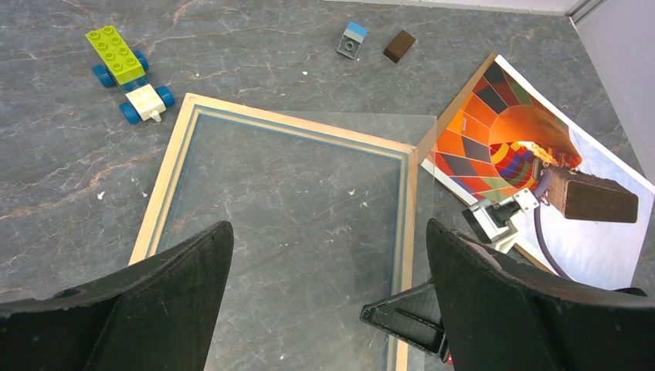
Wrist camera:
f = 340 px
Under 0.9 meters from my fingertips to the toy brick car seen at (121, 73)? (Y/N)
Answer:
Y
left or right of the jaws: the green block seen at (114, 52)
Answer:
left
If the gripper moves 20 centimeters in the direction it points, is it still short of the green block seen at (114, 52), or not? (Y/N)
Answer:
Y
